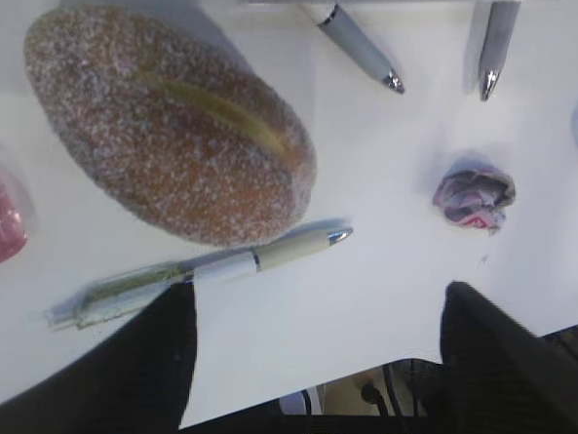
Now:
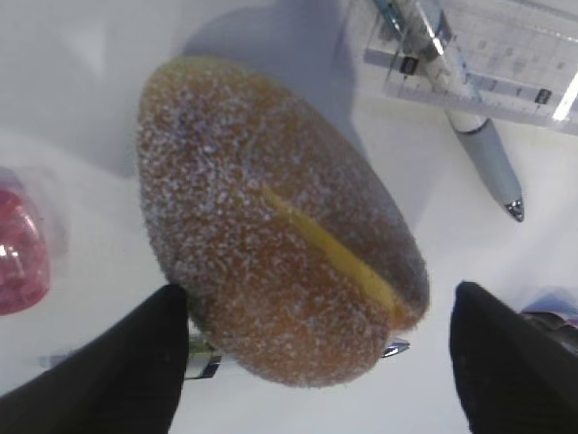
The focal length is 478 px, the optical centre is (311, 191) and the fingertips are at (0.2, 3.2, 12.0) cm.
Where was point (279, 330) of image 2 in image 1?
[193, 177]
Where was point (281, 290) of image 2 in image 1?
[179, 141]
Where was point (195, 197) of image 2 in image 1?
[87, 96]
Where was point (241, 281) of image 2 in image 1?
[146, 144]
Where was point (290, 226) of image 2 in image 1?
[167, 93]
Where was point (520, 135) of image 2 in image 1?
[373, 16]
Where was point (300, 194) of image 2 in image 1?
[161, 62]
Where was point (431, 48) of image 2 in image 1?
out of view
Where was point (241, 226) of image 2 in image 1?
[128, 103]
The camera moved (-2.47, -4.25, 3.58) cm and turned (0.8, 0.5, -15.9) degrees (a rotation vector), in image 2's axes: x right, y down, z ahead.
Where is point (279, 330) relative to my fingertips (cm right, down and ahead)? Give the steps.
Same point in image 1: (193, 177)
Lens distortion: small
Without the rotation = (193, 177) rotated by (-0.8, -0.5, 15.9) degrees = (196, 151)
Parallax in y = 151 - 330 = -179 px
Pixels from centre = 151 - 191 = -40 px
Depth = (focal length * move down - pixels from centre * move ahead) / parallax = (478 * (-4.25) - (-40) * 3.58) / (-179) = (-2031.5 - (-143.2)) / (-179) = -1888.3 / (-179) = 10.5 cm
Right of the camera = (x - centre x) * depth / focal length = (279 - 311) * 10.5 / 478 = -0.7 cm
Down from the camera = (y - centre y) * depth / focal length = (330 - 191) * 10.5 / 478 = 3.1 cm
Offset = (right, down, depth) - fingertips = (-0.7, 3.1, 10.5) - (0.2, 3.2, 12.0) = (-0.9, -0.1, -1.5) cm
Between the fingers? yes
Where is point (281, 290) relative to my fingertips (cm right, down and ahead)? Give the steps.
Same point in image 1: (179, 141)
Lens distortion: small
Without the rotation = (179, 141) rotated by (-0.8, -0.5, 15.9) degrees = (193, 113)
Parallax in y = 113 - 290 = -177 px
Pixels from centre = 113 - 191 = -78 px
Depth = (focal length * move down - pixels from centre * move ahead) / parallax = (478 * (-4.25) - (-78) * 3.58) / (-177) = (-2031.5 - (-279.24)) / (-177) = -1752.26 / (-177) = 9.9 cm
Right of the camera = (x - centre x) * depth / focal length = (281 - 311) * 9.9 / 478 = -0.6 cm
Down from the camera = (y - centre y) * depth / focal length = (290 - 191) * 9.9 / 478 = 2.1 cm
Offset = (right, down, depth) - fingertips = (-0.6, 2.1, 9.9) - (0.2, 3.2, 12.0) = (-0.8, -1.1, -2.1) cm
Between the fingers? no
